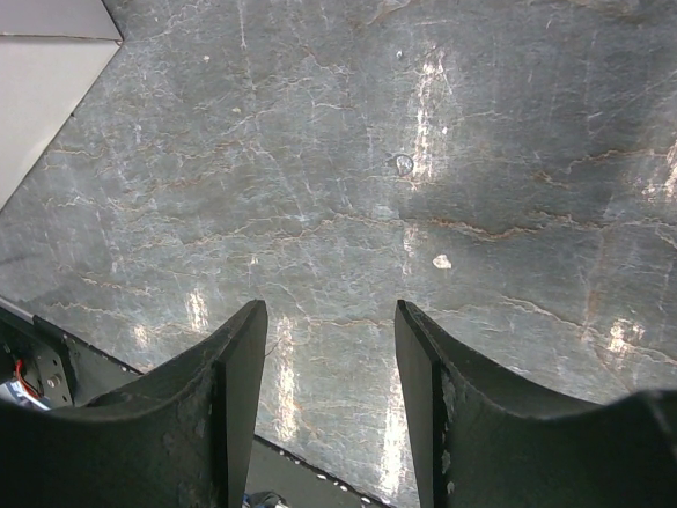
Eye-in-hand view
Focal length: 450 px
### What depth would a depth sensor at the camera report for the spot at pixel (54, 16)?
I'd say 0.193 meters.

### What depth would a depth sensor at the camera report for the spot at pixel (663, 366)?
I'd say 0.151 meters.

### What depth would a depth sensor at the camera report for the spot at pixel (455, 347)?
I'd say 0.102 meters.

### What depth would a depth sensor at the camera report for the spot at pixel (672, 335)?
I'd say 0.146 meters.

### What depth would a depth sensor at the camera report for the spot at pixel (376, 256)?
I'd say 0.192 meters.

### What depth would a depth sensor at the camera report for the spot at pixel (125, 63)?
I'd say 0.227 meters.

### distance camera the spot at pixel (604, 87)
0.131 meters.

